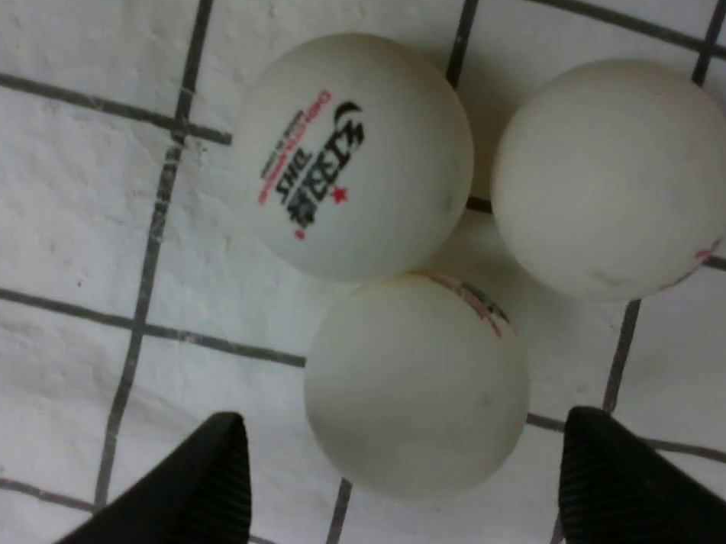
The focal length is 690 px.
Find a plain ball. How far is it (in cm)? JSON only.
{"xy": [617, 178], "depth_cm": 10.2}
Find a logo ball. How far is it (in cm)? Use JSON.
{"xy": [354, 156], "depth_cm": 9.6}
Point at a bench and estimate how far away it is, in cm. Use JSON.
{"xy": [32, 224], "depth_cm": 13.3}
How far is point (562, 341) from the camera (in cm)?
14.2
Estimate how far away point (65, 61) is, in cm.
12.9
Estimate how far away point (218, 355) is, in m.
0.139
